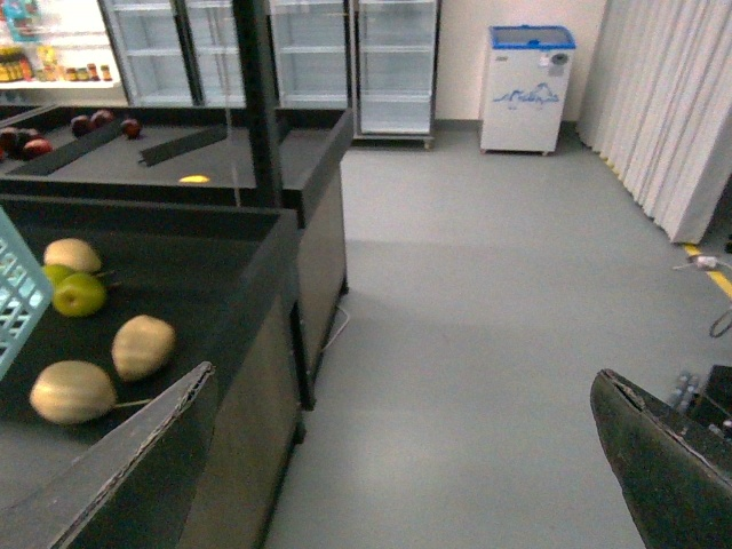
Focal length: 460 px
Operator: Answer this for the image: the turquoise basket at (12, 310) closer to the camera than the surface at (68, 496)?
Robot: no
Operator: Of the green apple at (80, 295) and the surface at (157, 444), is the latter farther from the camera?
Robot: no
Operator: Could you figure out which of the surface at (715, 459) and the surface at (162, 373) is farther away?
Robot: the surface at (162, 373)
